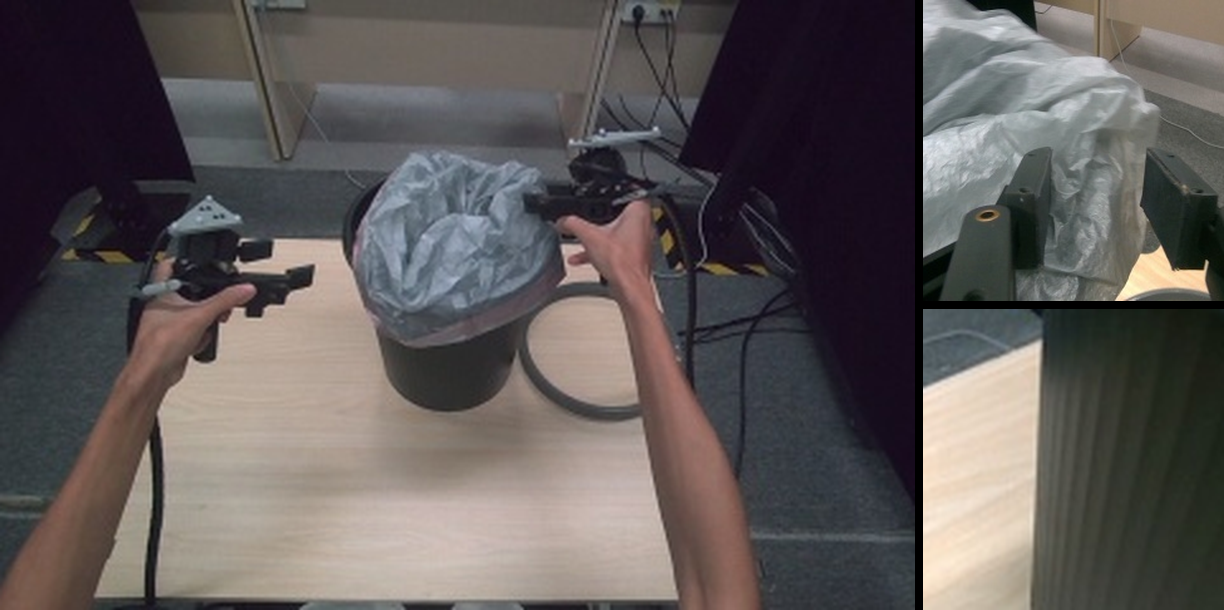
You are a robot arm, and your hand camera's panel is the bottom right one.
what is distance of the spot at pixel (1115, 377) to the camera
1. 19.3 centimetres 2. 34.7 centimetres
1
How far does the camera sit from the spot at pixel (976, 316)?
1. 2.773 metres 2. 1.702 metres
2
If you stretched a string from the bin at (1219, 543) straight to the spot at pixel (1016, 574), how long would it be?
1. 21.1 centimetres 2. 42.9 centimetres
1
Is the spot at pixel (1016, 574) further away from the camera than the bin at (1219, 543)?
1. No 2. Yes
2
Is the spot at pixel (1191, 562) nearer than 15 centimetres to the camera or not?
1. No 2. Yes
1
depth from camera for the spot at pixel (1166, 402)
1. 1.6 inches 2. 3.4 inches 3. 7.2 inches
3
